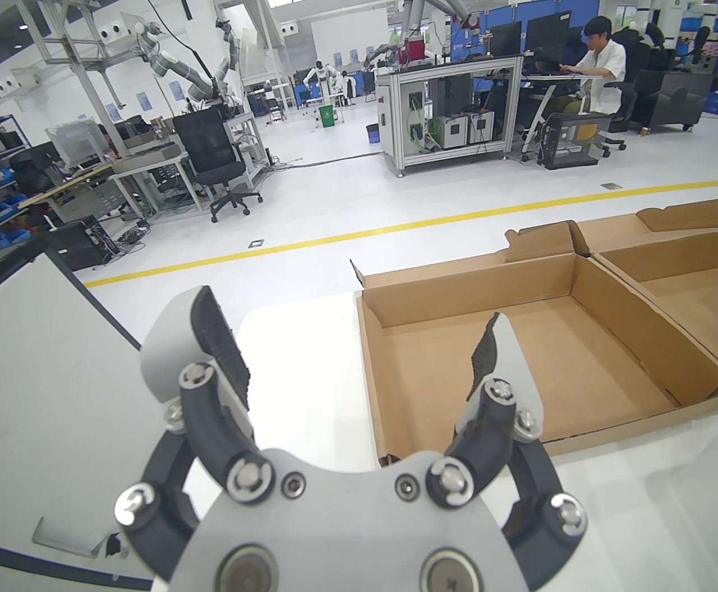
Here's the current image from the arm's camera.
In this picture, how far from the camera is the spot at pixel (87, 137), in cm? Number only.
295.8

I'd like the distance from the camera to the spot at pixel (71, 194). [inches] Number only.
99.9

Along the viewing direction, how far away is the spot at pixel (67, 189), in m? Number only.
2.579

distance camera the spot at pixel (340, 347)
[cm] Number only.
40.8

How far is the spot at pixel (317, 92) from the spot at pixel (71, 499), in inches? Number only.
296.6

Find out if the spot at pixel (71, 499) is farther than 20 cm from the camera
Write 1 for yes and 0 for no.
1

